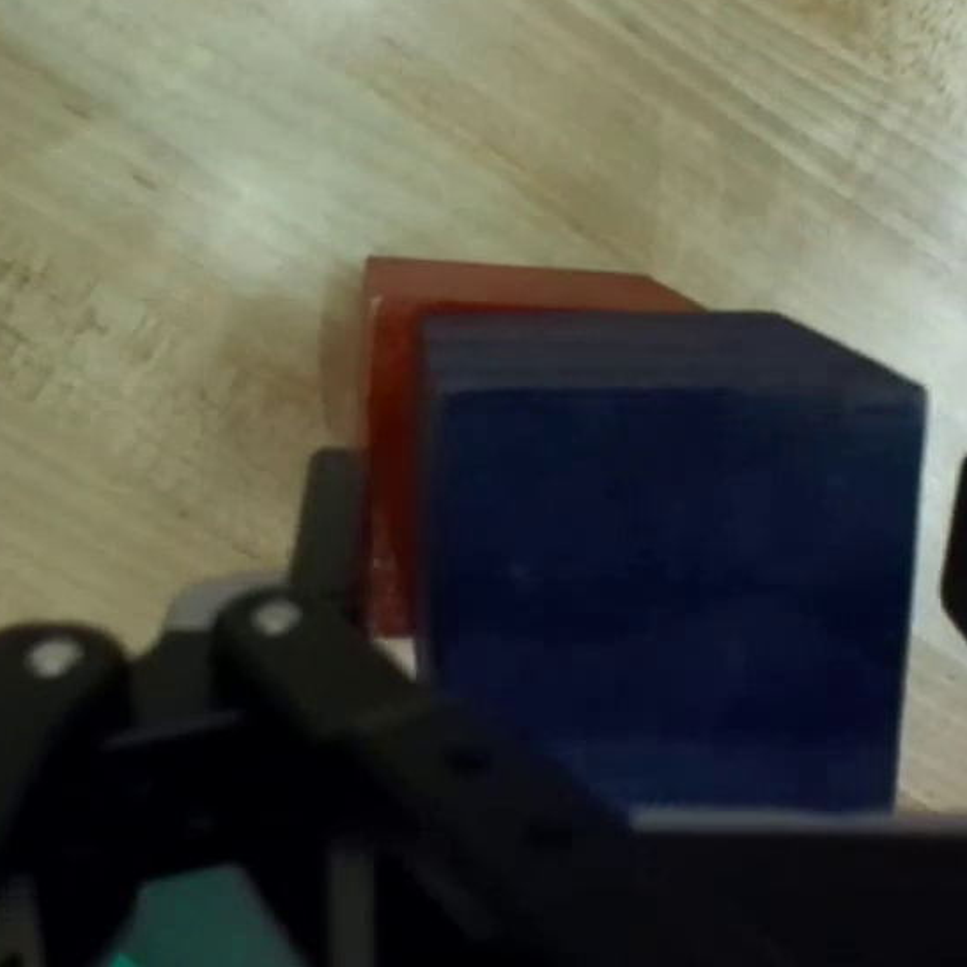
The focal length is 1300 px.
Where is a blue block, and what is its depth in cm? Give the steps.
Location: (670, 454)
Endpoints: (424, 558), (911, 563)
Span in pixels = √((911 − 424)² + (563 − 558)²) = 487 px
Actual span ≈ 5.3 cm
Distance from the camera = focal length × actual span / span in pixels = 1300 × 5.3 / 487 = 14.1 cm
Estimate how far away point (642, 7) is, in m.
0.228
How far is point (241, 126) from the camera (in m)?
0.230
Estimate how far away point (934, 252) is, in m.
0.239
